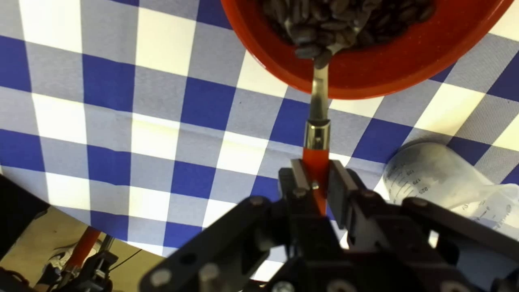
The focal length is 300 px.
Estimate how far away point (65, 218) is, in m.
1.466
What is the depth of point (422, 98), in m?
0.259
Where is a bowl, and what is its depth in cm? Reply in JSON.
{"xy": [375, 71], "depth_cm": 20.1}
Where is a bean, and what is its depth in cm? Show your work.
Position in the image: (321, 60)
Opposite edges: (314, 66), (331, 52)
Apparent span = sqrt((331 - 314)^2 + (66 - 52)^2) = 22 px
True span: about 1.1 cm
Depth = focal length * true span / apparent span = 300 * 1.1 / 22 = 15.0 cm
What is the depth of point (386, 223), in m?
0.101
